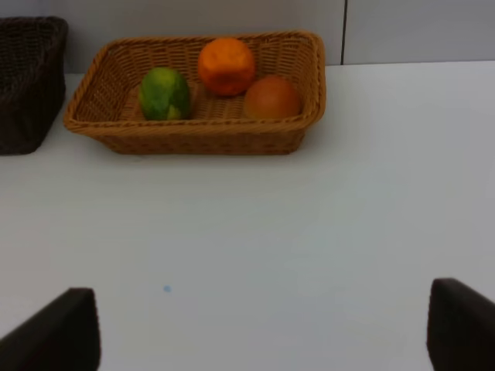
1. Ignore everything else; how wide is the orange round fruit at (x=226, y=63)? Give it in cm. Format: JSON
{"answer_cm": 7.0}
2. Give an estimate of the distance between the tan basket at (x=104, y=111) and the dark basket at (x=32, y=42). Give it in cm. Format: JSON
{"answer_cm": 13.5}
